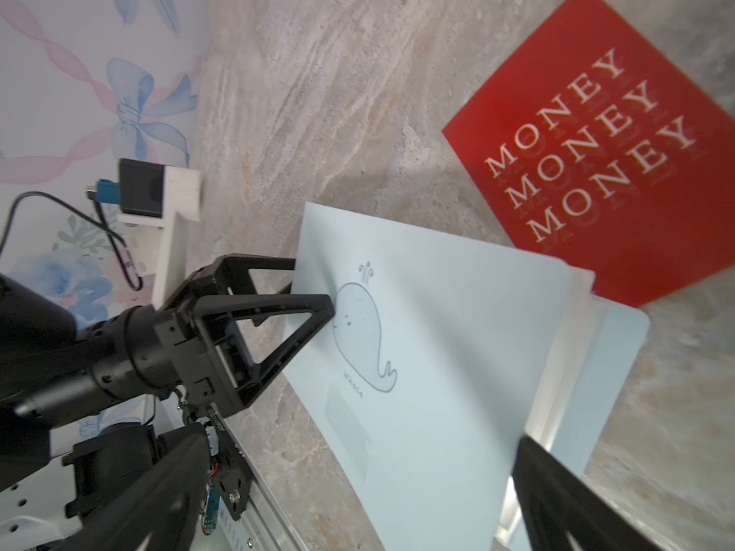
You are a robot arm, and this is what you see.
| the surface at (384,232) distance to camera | 6 inches. |
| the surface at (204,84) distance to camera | 18 inches. |
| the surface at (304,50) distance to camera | 12 inches. |
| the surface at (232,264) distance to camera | 11 inches. |
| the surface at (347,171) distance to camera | 11 inches. |
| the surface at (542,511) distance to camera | 3 inches. |
